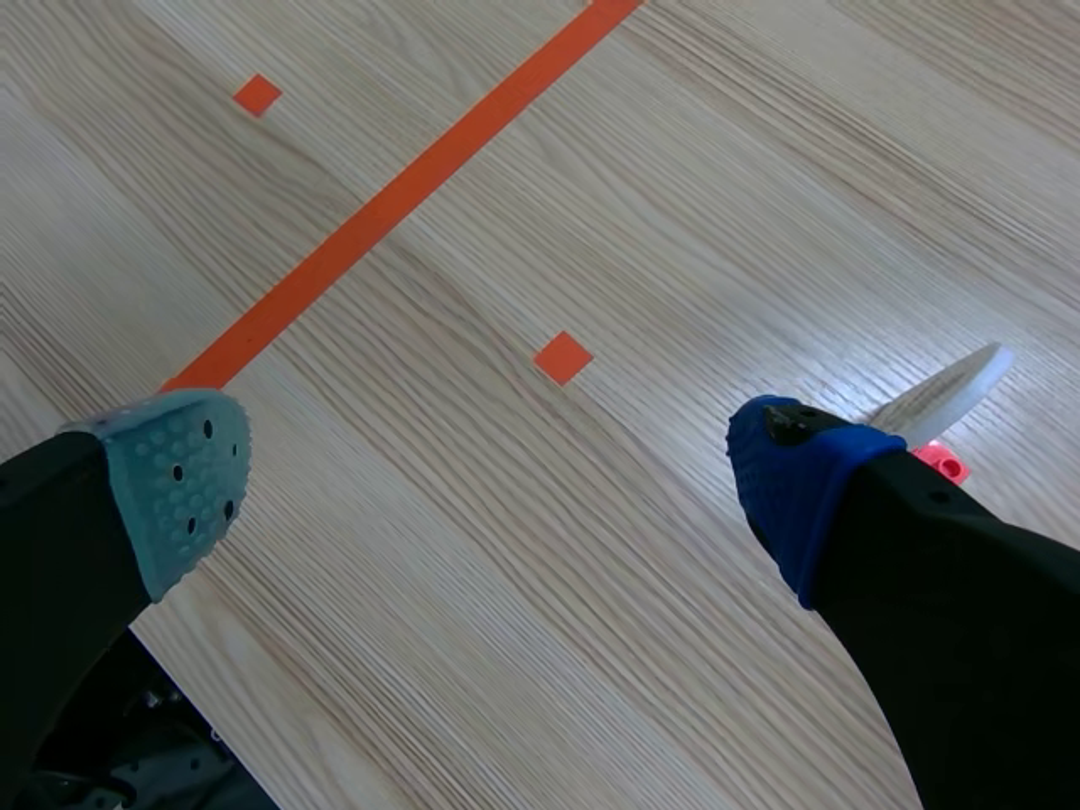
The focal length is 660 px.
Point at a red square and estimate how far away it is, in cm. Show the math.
Position in the image: (564, 355)
Edges: (548, 373), (578, 344)
Apparent span = sqrt((578 - 548)**2 + (373 - 344)**2) = 42 px
Actual span ~ 1.9 cm
Distance from the camera = focal length * actual span / apparent span = 660 * 1.9 / 42 = 29.9 cm
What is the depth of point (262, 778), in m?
0.254
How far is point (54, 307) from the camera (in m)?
0.313
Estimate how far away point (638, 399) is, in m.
0.292
